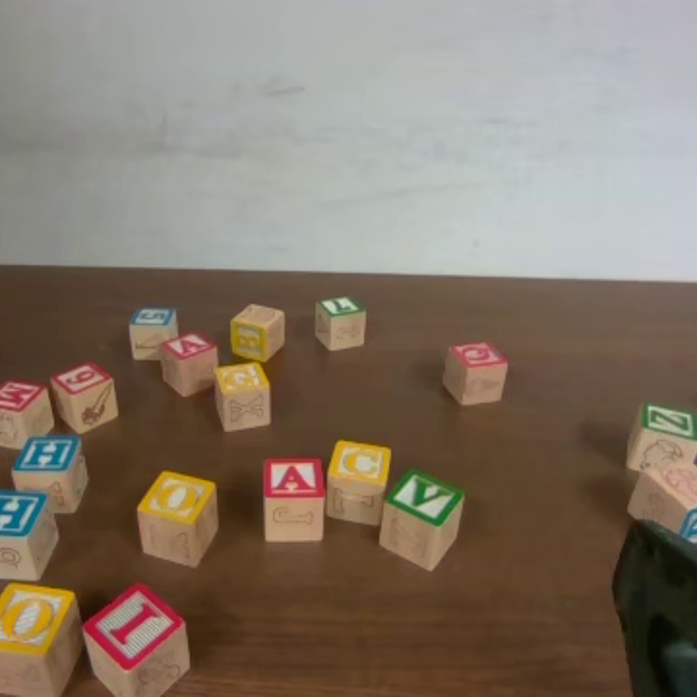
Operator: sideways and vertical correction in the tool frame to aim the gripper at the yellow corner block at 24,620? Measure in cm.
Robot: 9.7 cm to the left / 13.5 cm down.
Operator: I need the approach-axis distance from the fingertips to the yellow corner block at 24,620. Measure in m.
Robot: 0.106 m.
